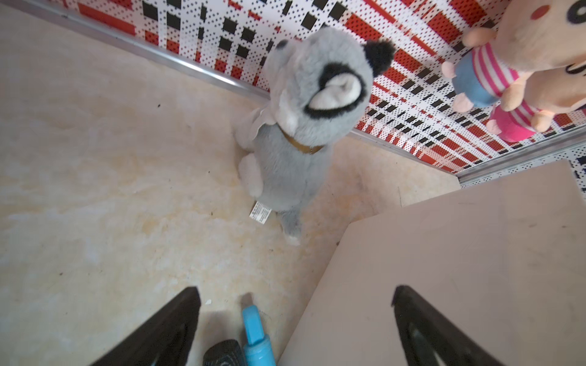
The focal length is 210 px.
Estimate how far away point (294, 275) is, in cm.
31.6
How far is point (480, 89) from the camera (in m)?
0.327
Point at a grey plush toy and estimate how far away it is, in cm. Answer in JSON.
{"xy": [320, 71], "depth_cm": 17.7}
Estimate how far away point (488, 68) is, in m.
0.310
